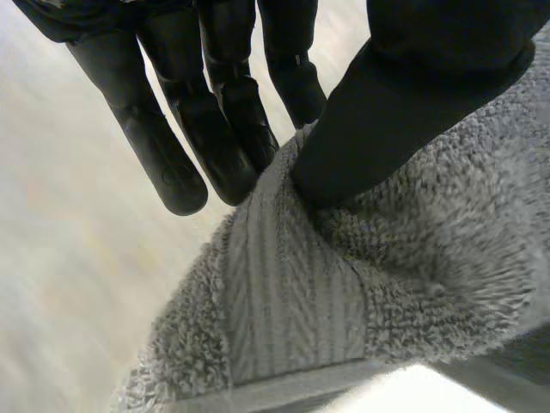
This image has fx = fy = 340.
Q: distance between the spot at (43, 341) and the spot at (116, 376) (centimeters)? Format: JSON
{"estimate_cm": 12.3}

What's the distance between the spot at (108, 148) and the spot at (67, 318) (centimeters)? Format: JSON
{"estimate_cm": 28.1}

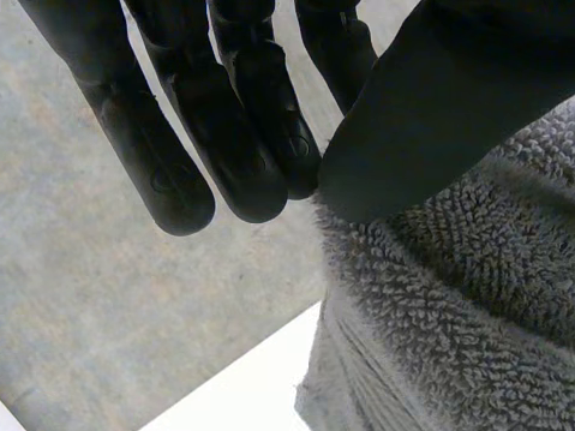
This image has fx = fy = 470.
Q: distance between the spot at (179, 300) and the spot at (84, 205) (centimeters)? Format: JSON
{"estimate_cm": 18.7}

What's the distance between the spot at (288, 220) and the spot at (199, 348) (centimeters)? Format: JSON
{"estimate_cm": 23.2}

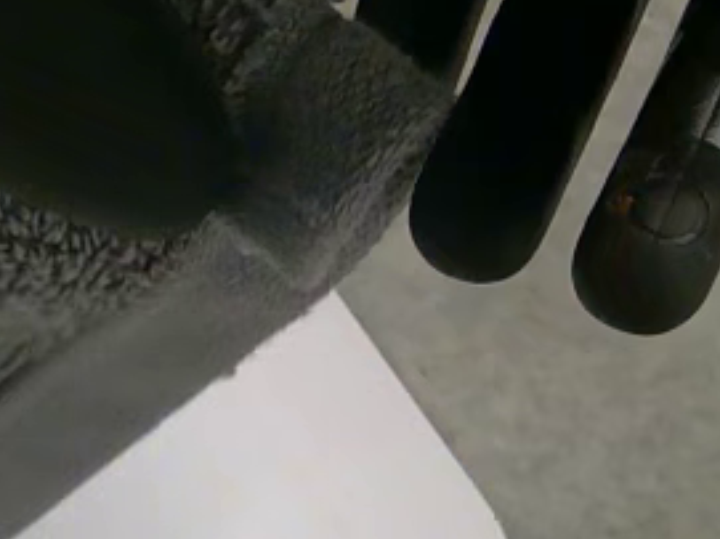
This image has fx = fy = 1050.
Q: distance between the spot at (585, 370) and the spot at (460, 455) (centimeters)? Format: JSON
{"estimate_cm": 12.0}

What's the distance between the spot at (386, 436) and the spot at (670, 418) (centimeters)? Format: JSON
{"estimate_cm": 19.8}

